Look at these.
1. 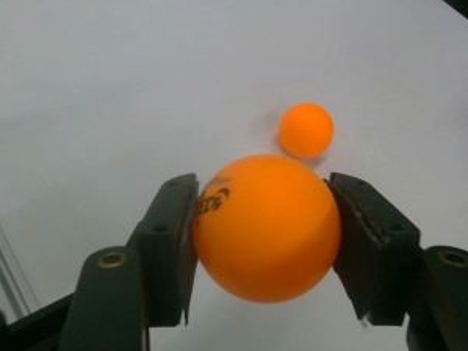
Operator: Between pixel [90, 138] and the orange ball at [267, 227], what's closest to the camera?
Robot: the orange ball at [267, 227]
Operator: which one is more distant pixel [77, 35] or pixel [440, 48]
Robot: pixel [440, 48]
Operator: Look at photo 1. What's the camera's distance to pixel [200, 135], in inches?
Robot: 9.7 inches
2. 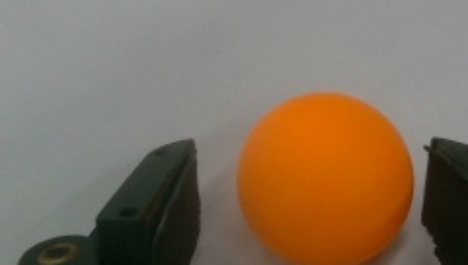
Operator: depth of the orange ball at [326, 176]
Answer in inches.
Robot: 3.2 inches
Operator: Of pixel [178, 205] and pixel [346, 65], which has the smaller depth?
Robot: pixel [178, 205]
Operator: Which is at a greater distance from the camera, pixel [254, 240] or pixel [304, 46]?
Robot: pixel [304, 46]
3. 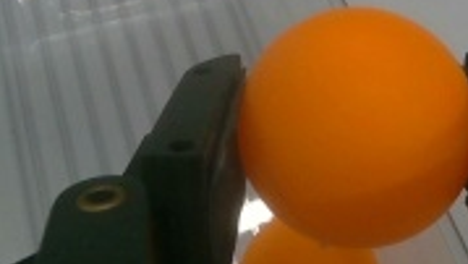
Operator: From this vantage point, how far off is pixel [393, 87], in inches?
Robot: 3.0 inches
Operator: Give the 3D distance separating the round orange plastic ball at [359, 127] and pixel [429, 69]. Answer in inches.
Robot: 0.6 inches
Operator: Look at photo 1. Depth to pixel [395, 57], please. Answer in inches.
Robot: 14.7 inches
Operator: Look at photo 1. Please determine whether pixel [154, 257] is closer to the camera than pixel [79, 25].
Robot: yep
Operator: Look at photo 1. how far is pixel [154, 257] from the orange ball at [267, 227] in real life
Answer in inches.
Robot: 0.9 inches
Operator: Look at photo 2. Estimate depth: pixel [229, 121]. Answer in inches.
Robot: 5.1 inches
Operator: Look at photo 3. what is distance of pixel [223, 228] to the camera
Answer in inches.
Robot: 3.2 inches
